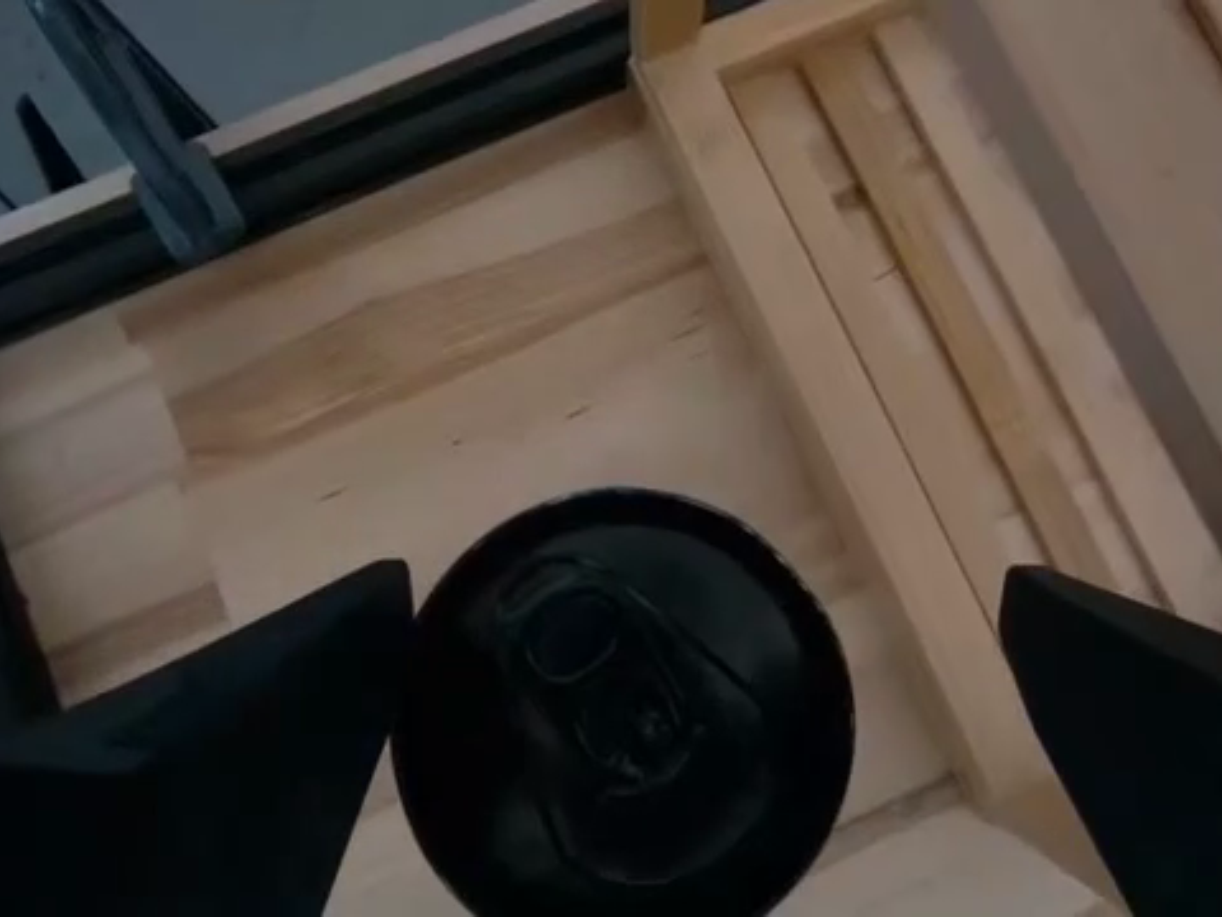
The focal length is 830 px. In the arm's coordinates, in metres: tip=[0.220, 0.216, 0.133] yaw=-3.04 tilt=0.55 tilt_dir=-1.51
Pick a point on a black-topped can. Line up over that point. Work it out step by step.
Black-topped can: pixel (625, 706)
Going straight down, the gripper lands at: (728, 610)
Gap right in the image ~ -0.014 m
Gap up in the image ~ -0.012 m
Image right, in the arm's axes = (cos(yaw), sin(yaw)) = (cos(-3.04), sin(-3.04)) = (-0.995, -0.101)
Image up, in the arm's axes = (-sin(yaw), cos(yaw)) = (0.101, -0.995)
Move = gap right * image right + gap up * image up = -0.014 * (-0.995, -0.101) + (-0.012) * (0.101, -0.995) = (0.013, 0.013) m
New position = tip + move = (0.220, 0.216) + (0.013, 0.013) = (0.233, 0.229) m
Length of the move = sqrt(0.013**2 + 0.013**2) = 0.018 m
Lined up before the move (within 0.02 m)? 0.018 < 0.02, so yes
